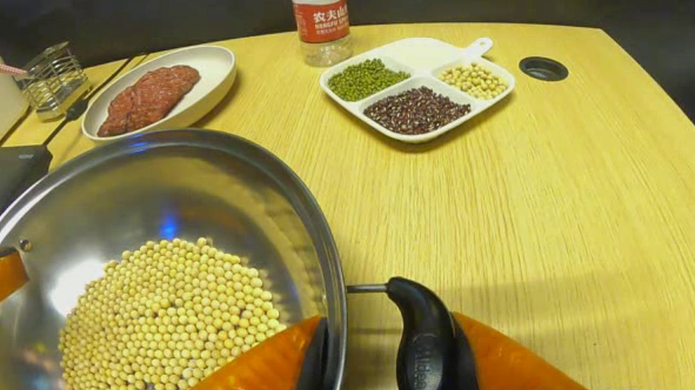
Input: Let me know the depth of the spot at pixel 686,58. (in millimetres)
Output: approximately 365 millimetres
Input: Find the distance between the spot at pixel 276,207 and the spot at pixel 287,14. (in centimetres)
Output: approximately 42.7 centimetres
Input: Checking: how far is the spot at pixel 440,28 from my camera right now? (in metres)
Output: approximately 0.452 metres
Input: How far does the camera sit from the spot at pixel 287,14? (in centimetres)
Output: approximately 49.3 centimetres
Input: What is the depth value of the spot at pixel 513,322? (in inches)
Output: approximately 7.0 inches
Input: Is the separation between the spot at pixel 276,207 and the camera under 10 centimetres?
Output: no
